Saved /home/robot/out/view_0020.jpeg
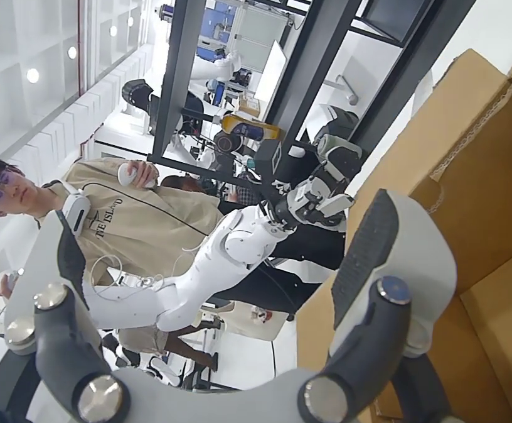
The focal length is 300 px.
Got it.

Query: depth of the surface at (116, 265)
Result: 85.8 centimetres.
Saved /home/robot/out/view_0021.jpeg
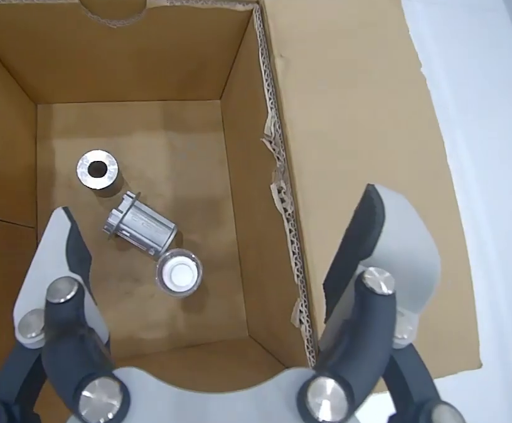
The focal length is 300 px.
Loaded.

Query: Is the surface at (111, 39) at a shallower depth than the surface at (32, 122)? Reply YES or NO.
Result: YES.
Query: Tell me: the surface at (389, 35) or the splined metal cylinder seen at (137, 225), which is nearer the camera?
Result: The surface at (389, 35).
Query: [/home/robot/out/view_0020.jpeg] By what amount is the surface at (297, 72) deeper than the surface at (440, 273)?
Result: 69.5 centimetres.
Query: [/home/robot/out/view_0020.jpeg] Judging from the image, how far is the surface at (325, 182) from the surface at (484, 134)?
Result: 27.2 centimetres.
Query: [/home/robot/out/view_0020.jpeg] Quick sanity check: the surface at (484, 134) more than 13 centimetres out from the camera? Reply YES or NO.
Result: YES.
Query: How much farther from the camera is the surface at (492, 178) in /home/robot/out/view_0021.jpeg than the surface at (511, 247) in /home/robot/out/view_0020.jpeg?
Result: 106.6 centimetres.
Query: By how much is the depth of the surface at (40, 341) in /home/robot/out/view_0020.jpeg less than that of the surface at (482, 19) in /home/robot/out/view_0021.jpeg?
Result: 148.4 centimetres.
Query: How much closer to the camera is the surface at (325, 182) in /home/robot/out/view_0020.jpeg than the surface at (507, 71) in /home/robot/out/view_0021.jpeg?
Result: 103.9 centimetres.
